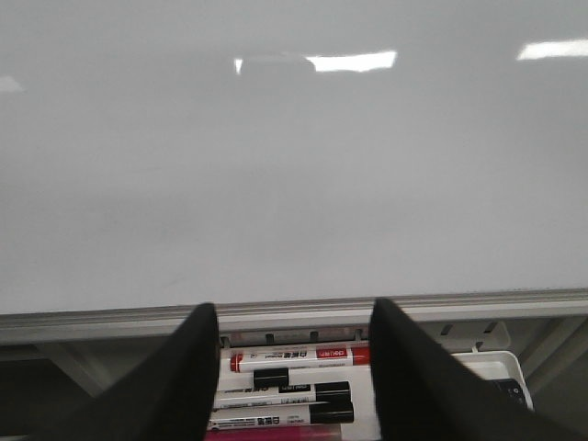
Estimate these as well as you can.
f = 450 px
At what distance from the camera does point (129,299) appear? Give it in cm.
About 28.9 cm from the camera.
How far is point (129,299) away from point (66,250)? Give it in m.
The distance is about 0.048 m.
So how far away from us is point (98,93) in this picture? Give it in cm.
It's roughly 24.3 cm from the lens.
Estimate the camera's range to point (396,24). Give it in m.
Somewhere near 0.234 m.
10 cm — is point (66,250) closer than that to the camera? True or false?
False.
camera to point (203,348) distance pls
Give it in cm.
That's 9.5 cm.
